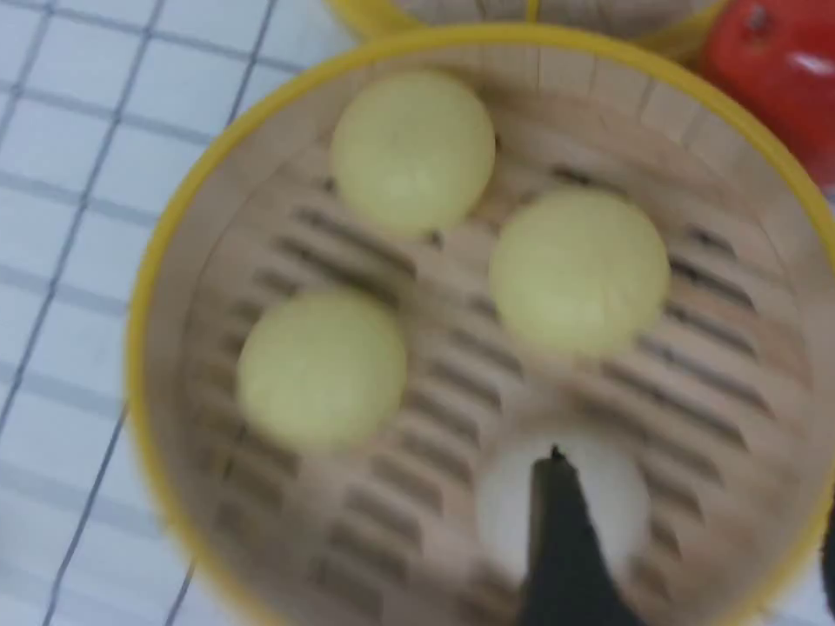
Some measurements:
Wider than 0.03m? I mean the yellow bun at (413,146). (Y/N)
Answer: Y
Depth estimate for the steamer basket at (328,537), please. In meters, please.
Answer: 0.274m
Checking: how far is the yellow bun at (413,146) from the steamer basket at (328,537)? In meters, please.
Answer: 0.136m
